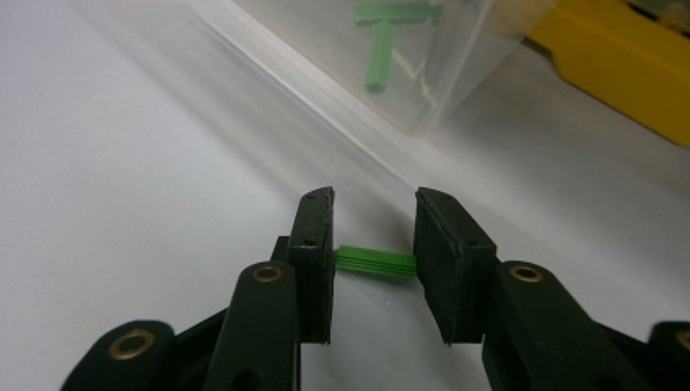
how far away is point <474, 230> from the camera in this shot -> About 3 in
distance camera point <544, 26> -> About 5 in
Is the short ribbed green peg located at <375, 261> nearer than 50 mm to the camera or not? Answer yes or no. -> No
